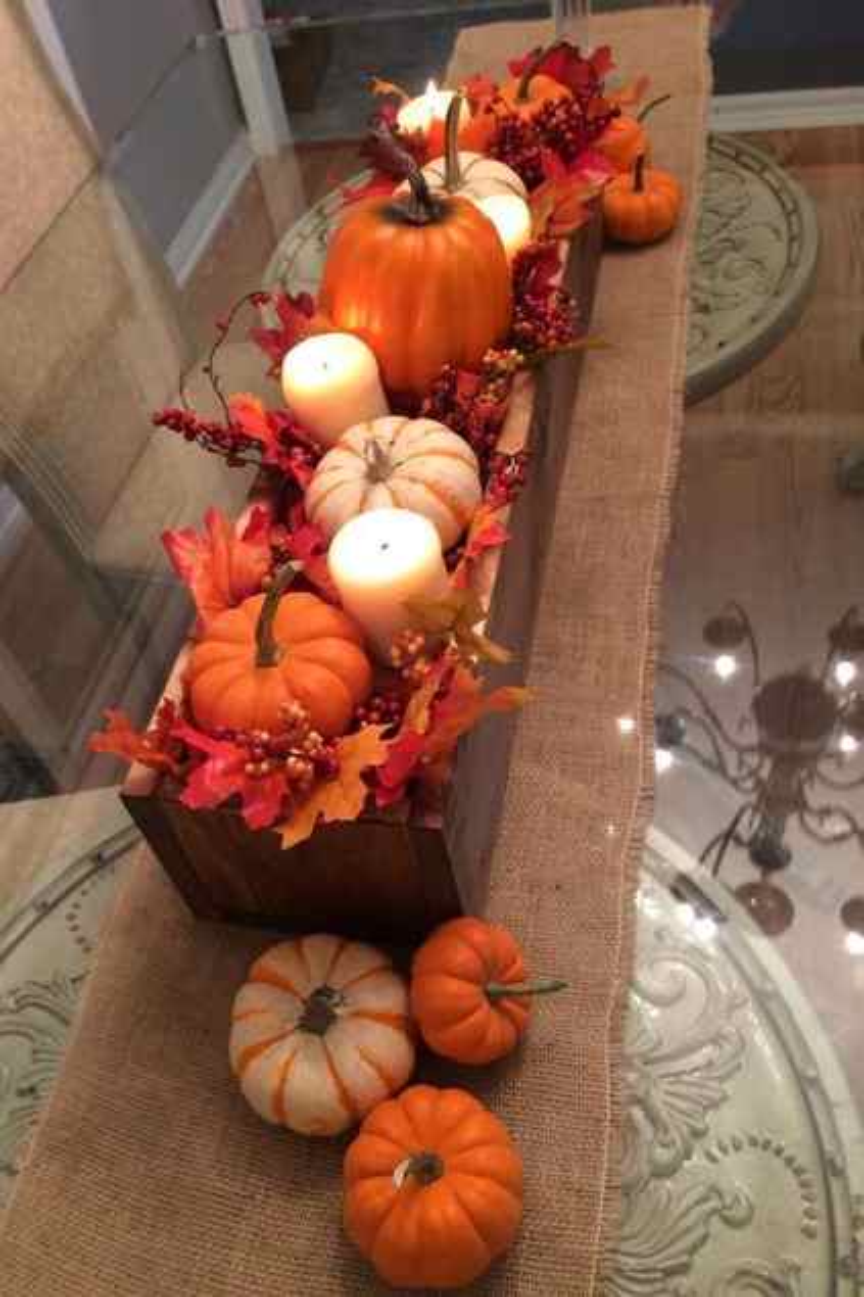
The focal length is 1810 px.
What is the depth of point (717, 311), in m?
1.500
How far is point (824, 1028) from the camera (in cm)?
113.4
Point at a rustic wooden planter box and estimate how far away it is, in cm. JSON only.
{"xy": [393, 844], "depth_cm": 98.1}
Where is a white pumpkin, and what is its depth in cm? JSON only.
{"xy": [321, 1034], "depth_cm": 97.8}
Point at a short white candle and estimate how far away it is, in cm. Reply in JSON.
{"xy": [387, 570], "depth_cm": 101.1}
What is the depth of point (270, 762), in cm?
95.8
